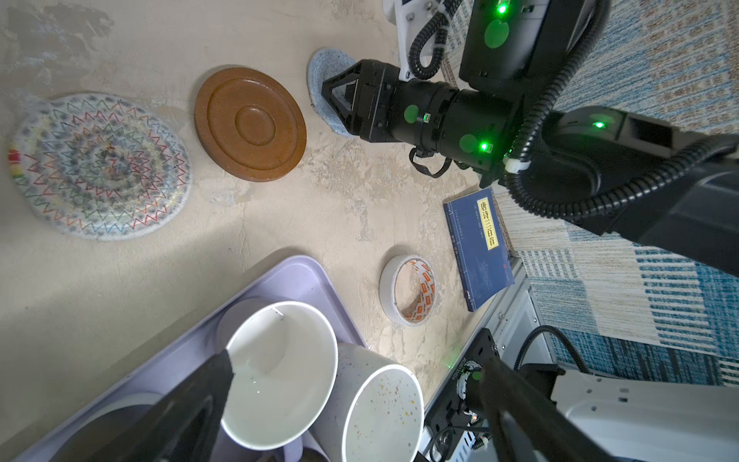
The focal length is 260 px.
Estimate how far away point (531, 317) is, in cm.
59.2
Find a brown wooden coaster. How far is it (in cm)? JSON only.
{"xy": [250, 124], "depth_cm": 26.6}
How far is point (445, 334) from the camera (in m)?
0.41
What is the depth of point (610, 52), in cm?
37.3
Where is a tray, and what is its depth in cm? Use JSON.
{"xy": [296, 280], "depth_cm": 27.9}
